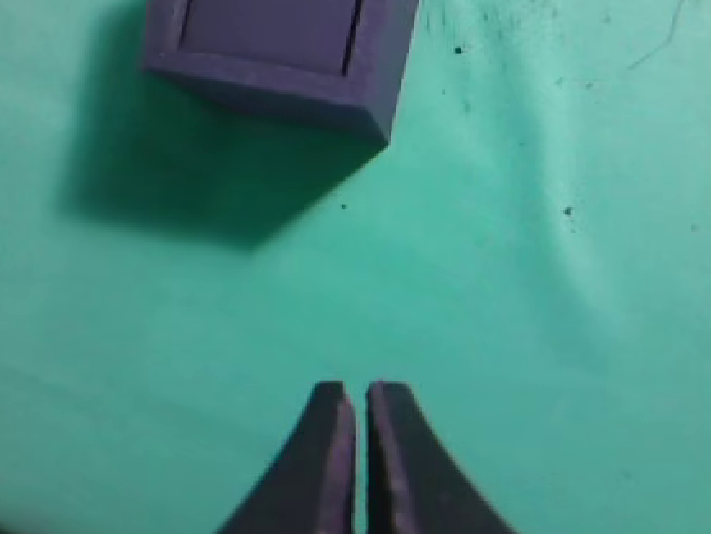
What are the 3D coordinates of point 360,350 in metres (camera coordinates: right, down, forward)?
(0.002, 0.034, 0.333)

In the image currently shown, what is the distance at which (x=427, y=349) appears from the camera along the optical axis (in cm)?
32.9

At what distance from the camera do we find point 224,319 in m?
0.34

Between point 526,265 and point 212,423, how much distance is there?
0.14 meters

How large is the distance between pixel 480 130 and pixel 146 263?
0.495 ft

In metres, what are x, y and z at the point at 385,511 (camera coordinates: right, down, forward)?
(0.003, 0.026, 0.090)

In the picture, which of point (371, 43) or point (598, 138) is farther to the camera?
point (598, 138)

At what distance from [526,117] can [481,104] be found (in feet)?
0.06

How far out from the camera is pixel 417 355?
12.98 inches

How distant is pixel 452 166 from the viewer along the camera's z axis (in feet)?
1.07

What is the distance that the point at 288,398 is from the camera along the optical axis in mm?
338

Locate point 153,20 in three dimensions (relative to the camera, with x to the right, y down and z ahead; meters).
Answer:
(-0.066, -0.081, 0.261)

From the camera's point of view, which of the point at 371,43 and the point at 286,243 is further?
the point at 286,243

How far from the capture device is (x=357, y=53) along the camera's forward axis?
0.25 meters

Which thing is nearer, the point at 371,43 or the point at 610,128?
the point at 371,43

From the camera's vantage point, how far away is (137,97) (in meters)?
0.34

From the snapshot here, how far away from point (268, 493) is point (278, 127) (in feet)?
0.86

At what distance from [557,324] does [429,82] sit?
0.11 metres

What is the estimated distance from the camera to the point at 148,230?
13.54 inches

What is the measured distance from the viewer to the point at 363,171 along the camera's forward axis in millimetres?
331

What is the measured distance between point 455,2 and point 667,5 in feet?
0.27
